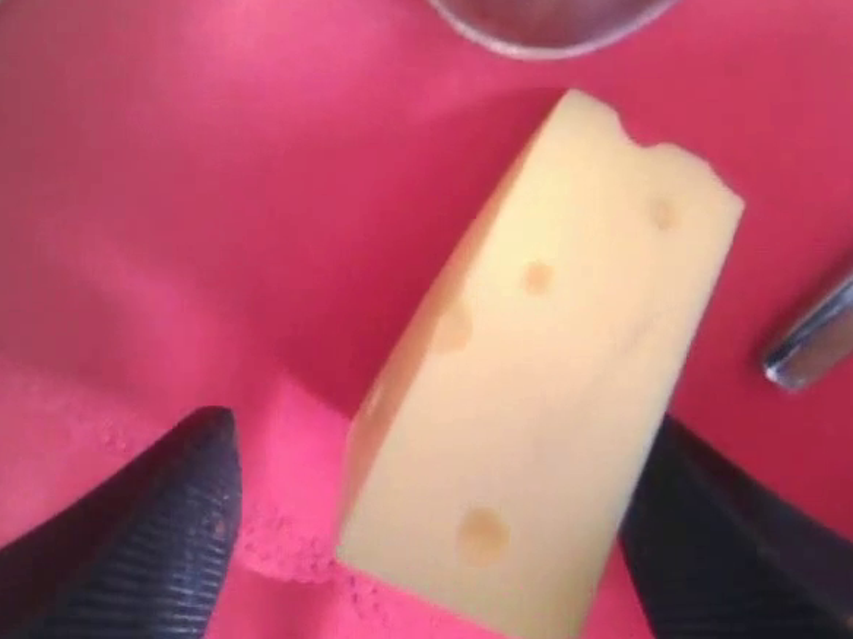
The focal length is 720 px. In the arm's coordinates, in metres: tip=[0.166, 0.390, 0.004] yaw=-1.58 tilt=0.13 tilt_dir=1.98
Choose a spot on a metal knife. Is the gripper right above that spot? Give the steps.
Metal knife: pixel (830, 326)
Going straight down, the gripper lands at: (442, 419)
Offset right in the picture: about 0.061 m
Offset up in the picture: about 0.026 m
Picture right, in the arm's axes = (cos(yaw), sin(yaw)) = (cos(-1.58), sin(-1.58)) = (-0.009, -1.000)
Picture up, in the arm's axes = (-sin(yaw), cos(yaw)) = (1.000, -0.009)
Move = offset right * picture right + offset up * picture up = 0.061 * (-0.009, -1.000) + 0.026 * (1.000, -0.009) = (0.025, -0.061) m
New position = tip + move = (0.166, 0.390) + (0.025, -0.061) = (0.191, 0.329) m
Distance to move = sqrt(0.025^2 + (-0.061)^2) = 0.066 m
Lined up (within 0.02 m)? 0.066 >= 0.02, so no
